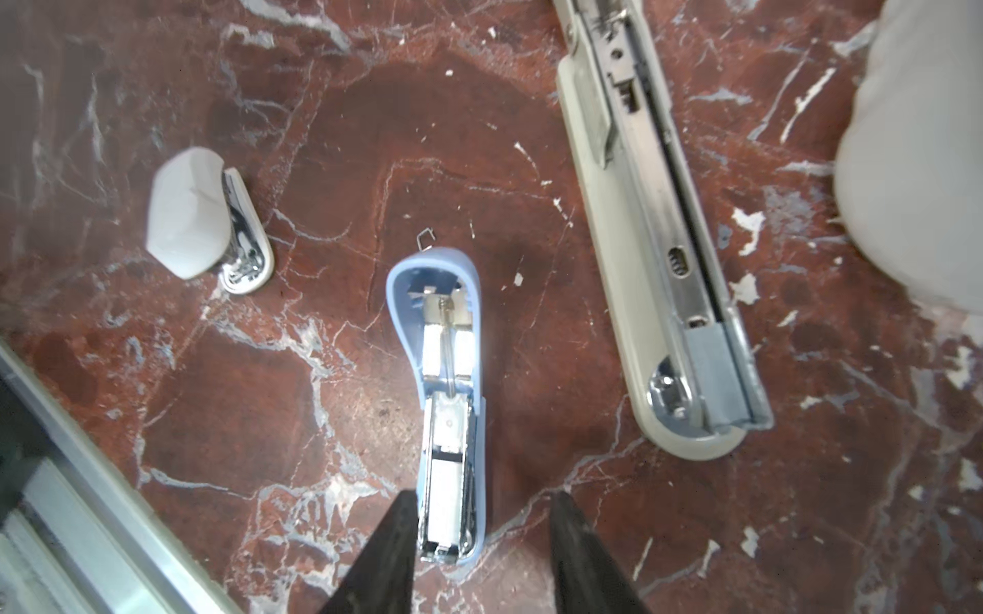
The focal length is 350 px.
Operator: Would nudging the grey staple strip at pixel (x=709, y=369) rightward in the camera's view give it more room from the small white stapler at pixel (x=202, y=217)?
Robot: Yes
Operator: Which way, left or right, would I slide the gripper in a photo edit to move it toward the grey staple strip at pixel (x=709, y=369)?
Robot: Right
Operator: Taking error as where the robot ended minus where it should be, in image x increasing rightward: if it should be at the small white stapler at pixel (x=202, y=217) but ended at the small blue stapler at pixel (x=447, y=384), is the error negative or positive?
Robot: Positive
